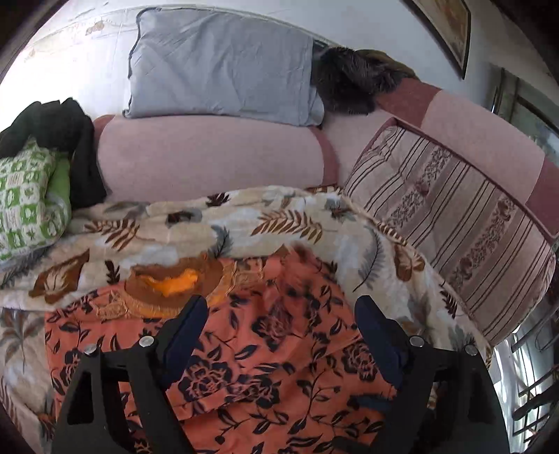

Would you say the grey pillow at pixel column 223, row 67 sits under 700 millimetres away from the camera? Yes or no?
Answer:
Yes
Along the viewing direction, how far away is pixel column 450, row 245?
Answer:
447 millimetres
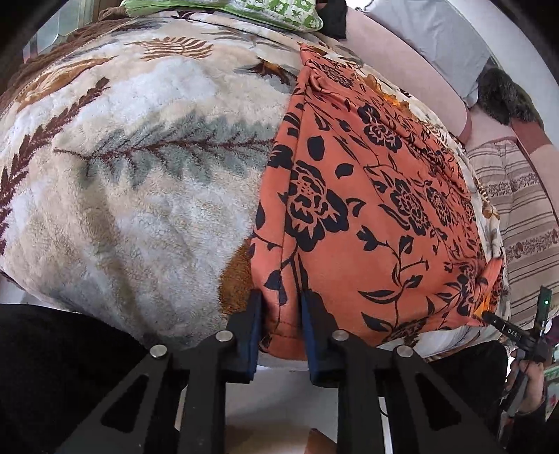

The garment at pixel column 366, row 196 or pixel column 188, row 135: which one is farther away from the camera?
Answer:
The garment at pixel column 366, row 196
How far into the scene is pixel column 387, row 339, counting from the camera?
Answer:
134 millimetres
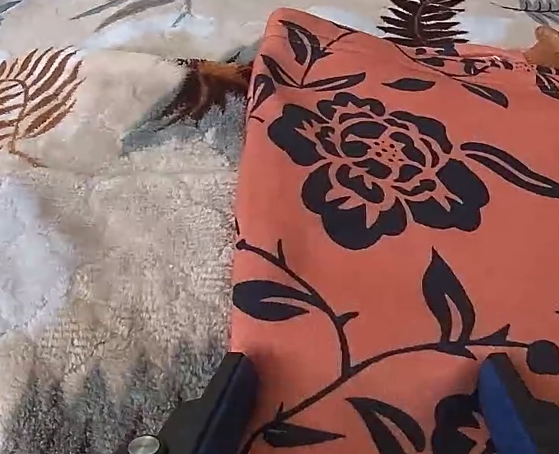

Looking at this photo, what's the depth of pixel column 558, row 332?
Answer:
108 millimetres
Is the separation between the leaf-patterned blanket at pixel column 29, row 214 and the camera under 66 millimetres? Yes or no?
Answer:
No
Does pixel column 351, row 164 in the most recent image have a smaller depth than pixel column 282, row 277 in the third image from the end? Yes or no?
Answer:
Yes
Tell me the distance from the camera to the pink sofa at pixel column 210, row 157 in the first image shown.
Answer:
459 millimetres
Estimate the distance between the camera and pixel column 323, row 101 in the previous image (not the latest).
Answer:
217 millimetres
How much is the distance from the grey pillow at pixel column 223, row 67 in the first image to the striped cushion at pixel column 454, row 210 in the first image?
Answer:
744 millimetres
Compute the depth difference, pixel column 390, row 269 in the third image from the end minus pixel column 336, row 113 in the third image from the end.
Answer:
-262 millimetres
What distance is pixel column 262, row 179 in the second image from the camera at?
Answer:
141 millimetres
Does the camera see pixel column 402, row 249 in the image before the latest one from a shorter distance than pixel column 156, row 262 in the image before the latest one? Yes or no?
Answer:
No
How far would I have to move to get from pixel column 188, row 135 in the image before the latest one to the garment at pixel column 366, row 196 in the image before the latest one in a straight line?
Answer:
151 millimetres
